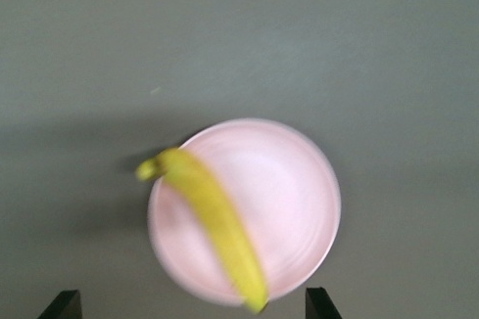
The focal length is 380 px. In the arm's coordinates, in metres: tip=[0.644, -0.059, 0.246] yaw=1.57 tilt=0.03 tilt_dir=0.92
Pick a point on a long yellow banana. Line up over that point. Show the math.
Long yellow banana: pixel (184, 172)
Going straight down, the gripper lands at: (200, 184)
Error right in the image ≈ -0.016 m
Error up in the image ≈ 0.013 m
Image right, in the arm's axes = (cos(yaw), sin(yaw)) = (cos(1.57), sin(1.57)) = (0.001, 1.000)
Image up, in the arm's axes = (-sin(yaw), cos(yaw)) = (-1.000, 0.001)
Move = error right × image right + error up × image up = -0.016 × (0.001, 1.000) + 0.013 × (-1.000, 0.001) = (-0.013, -0.016) m
Target = tip + move = (0.644, -0.059) + (-0.013, -0.016) = (0.631, -0.075) m
Length of the move = √((-0.013)² + (-0.016)²) = 0.021 m
Lined up to begin with (within 0.02 m)? 0.021 ≥ 0.02, so no
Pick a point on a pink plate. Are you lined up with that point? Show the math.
Pink plate: pixel (278, 179)
Going straight down, the gripper lands at: (200, 184)
Error right in the image ≈ 0.084 m
Error up in the image ≈ 0.001 m
Image right, in the arm's axes = (cos(yaw), sin(yaw)) = (cos(1.57), sin(1.57)) = (0.001, 1.000)
Image up, in the arm's axes = (-sin(yaw), cos(yaw)) = (-1.000, 0.001)
Move = error right × image right + error up × image up = 0.084 × (0.001, 1.000) + 0.001 × (-1.000, 0.001) = (-0.001, 0.084) m
Target = tip + move = (0.644, -0.059) + (-0.001, 0.084) = (0.643, 0.025) m
Length of the move = √((-0.001)² + 0.084²) = 0.084 m
Lined up (within 0.02 m)? 0.084 ≥ 0.02, so no
